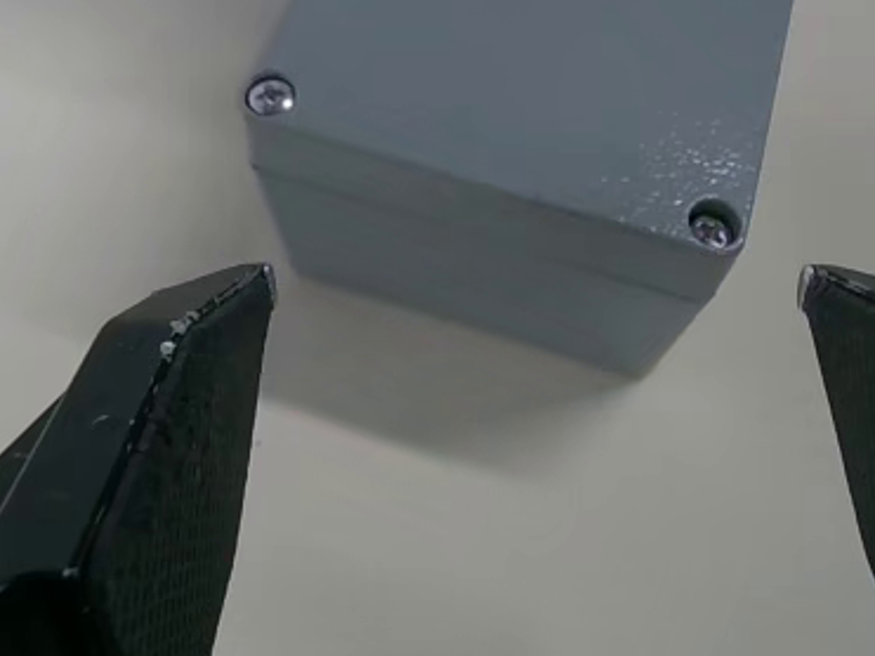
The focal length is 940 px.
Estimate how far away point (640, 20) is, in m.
0.15
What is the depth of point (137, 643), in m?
0.06
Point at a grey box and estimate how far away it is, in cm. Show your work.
Position in the image: (524, 81)
Edges: (276, 26), (763, 149)
Span in pixels = sqrt((763 - 276)**2 + (149 - 26)**2) = 502 px
True span ~ 7.6 cm
Depth = focal length * true span / span in pixels = 940 * 7.6 / 502 = 14.2 cm
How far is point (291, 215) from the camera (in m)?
0.16
